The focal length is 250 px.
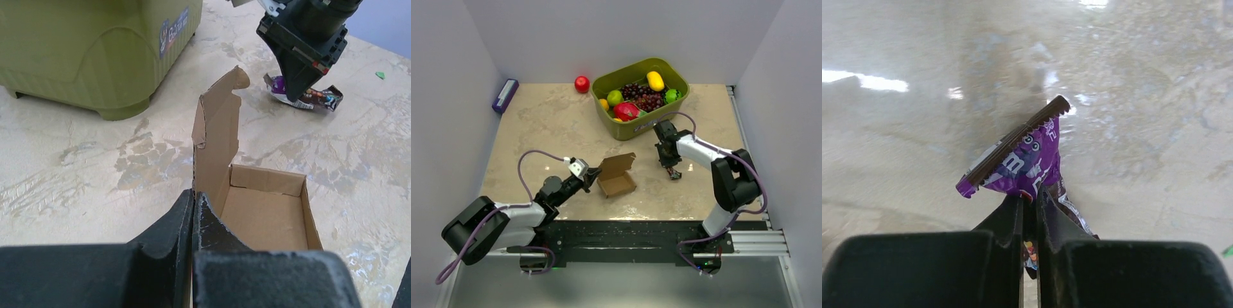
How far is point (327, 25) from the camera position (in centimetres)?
26.5

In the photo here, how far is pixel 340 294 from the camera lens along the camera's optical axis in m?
0.030

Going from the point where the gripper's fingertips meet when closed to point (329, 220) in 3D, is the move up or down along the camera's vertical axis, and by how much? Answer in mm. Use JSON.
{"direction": "down", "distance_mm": 45}

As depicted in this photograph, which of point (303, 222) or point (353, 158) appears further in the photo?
point (353, 158)

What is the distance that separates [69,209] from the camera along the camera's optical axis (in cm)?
25.2

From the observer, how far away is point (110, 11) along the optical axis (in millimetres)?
222

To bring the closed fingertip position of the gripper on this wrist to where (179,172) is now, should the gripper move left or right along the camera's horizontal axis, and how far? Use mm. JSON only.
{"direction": "left", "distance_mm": 27}

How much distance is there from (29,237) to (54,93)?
0.170m

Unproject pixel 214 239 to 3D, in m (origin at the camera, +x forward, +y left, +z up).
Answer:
(0.080, -0.002, -0.027)

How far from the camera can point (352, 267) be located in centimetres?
23.9

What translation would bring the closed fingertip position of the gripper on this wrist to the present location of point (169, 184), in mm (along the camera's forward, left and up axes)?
(133, 37, -7)

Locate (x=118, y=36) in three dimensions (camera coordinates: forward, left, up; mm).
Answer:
(245, 90, 118)

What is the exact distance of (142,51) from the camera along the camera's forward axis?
276 millimetres

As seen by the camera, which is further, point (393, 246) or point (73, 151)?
point (73, 151)

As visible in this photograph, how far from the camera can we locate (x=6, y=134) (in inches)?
12.05

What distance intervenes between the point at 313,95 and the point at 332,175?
0.130m

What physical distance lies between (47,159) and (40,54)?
11.4 centimetres

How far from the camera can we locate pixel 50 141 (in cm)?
30.5

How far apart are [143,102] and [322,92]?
26.3 cm

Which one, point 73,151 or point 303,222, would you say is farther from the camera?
point 73,151

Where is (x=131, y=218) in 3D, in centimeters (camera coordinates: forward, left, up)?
(25.2, 7.9, -6.3)

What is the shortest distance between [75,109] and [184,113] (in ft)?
0.496

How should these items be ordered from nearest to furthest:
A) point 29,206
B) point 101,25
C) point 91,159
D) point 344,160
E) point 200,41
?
point 101,25, point 29,206, point 91,159, point 344,160, point 200,41

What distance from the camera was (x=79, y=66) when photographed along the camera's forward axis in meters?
0.259

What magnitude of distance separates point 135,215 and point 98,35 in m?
0.179

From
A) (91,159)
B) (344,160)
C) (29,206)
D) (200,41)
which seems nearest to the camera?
(29,206)

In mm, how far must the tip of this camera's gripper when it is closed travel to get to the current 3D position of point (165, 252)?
83
